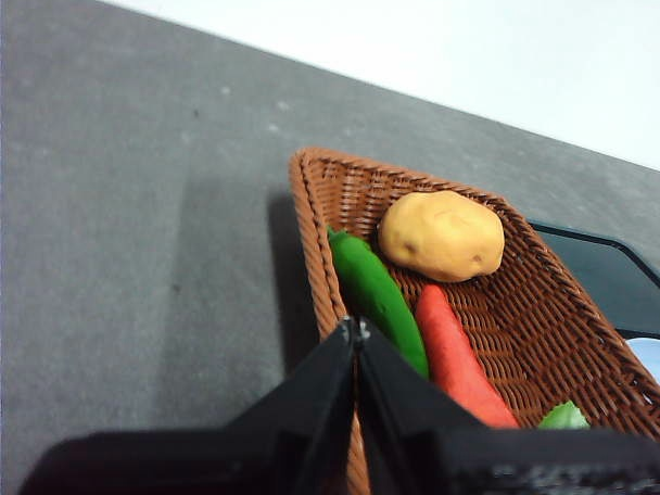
left/right distance from the fingertips to the carrot at pixel [456, 354]
=> 0.053 m to the right
Robot, how far are your fingertips from the long green vegetable at pixel [375, 289]?
=> roughly 0.164 m
For this image, determine the depth of the brown wicker basket at pixel [306, 218].
=> roughly 0.279 m
Sideways, where's the brown wicker basket at pixel [306, 218] compared to the fingertips?
=> 0.029 m to the left
How much more must the gripper move forward for its fingers to be level with the carrot at pixel [456, 354]?
=> roughly 0.121 m
